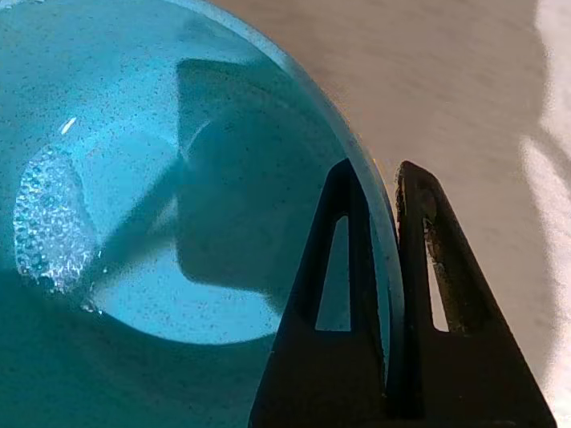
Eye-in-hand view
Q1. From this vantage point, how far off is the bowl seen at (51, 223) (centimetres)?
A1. Roughly 19.4 cm.

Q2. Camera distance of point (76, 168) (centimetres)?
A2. Roughly 19.2 cm.

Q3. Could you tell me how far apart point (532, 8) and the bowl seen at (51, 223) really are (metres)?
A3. Roughly 0.216 m.

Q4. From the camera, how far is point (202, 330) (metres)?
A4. Roughly 0.196 m.

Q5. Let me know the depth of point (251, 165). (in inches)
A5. Roughly 7.3 in.

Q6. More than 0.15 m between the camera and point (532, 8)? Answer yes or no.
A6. Yes.

